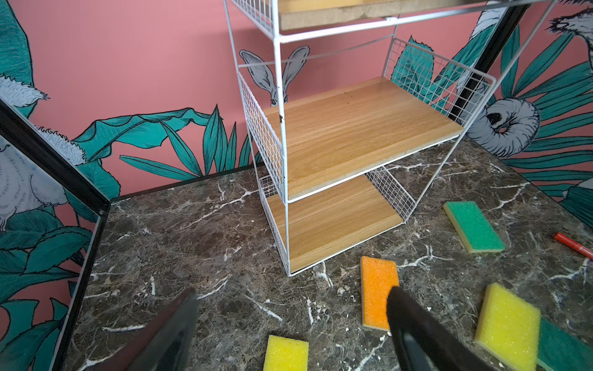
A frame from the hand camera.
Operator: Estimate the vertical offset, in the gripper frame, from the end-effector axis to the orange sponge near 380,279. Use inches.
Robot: Down: 10.2 inches.
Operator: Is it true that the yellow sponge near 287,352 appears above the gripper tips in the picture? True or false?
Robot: False.
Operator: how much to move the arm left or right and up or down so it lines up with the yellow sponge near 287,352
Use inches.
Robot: Left: 0.1 inches, down: 11.8 inches.
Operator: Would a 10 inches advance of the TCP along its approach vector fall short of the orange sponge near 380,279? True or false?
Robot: False.
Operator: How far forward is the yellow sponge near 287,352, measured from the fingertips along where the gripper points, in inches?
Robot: 4.9 inches.
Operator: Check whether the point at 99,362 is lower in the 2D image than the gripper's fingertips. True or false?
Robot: True.
